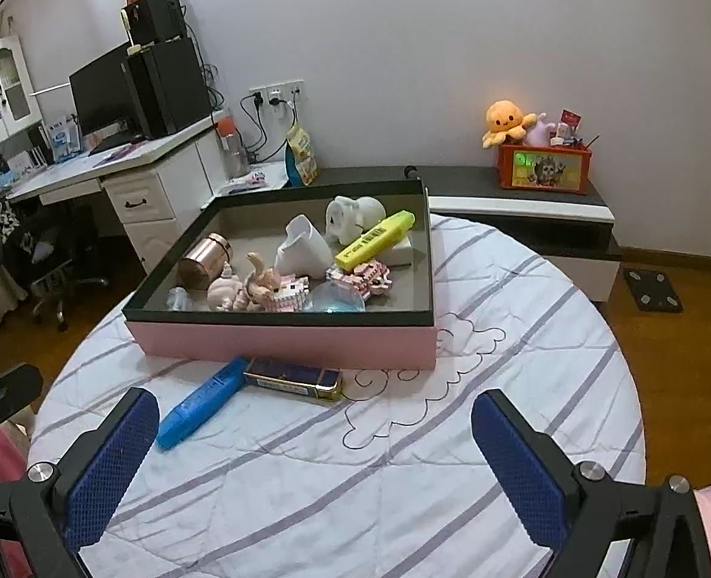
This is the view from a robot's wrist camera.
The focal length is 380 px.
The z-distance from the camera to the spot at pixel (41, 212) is 133.5 centimetres.
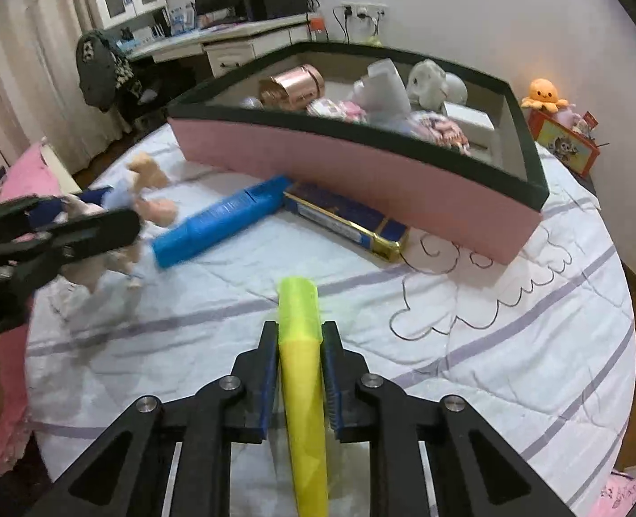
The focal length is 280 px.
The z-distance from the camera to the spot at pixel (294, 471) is 8.1 centimetres.
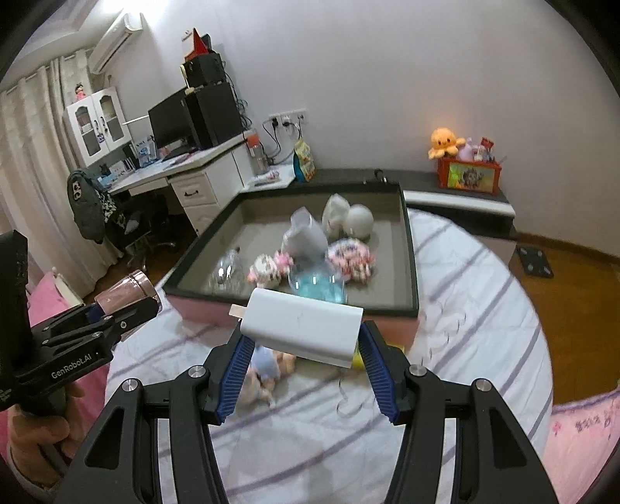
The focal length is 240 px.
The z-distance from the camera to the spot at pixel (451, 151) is 85.7 centimetres.
